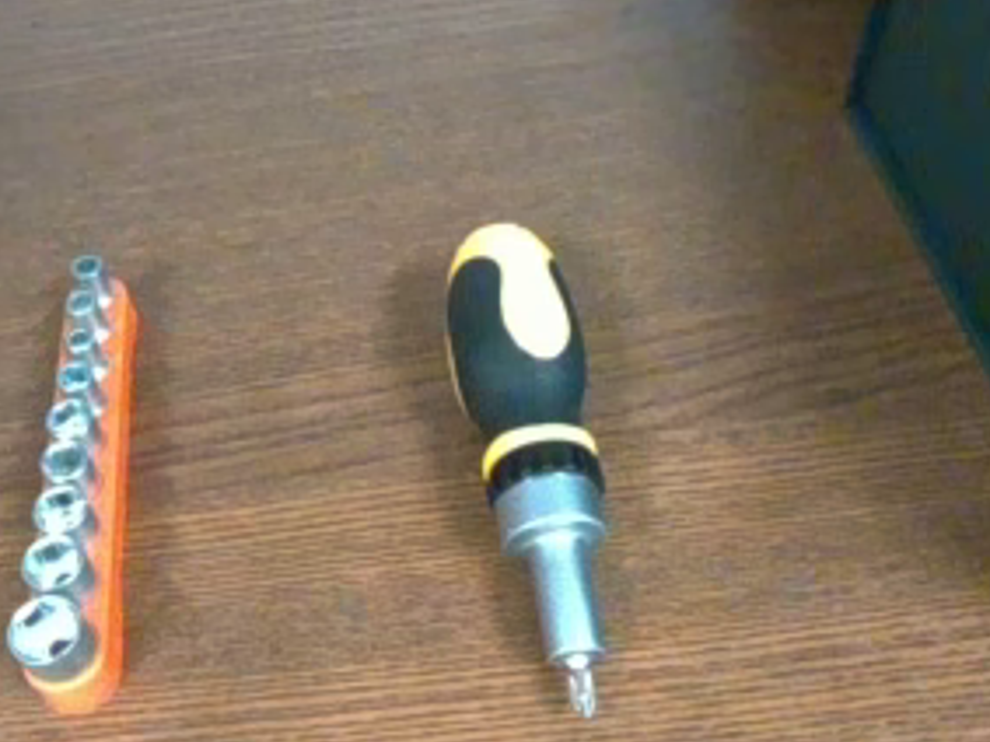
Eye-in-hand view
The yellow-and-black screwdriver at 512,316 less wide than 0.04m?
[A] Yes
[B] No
[A]

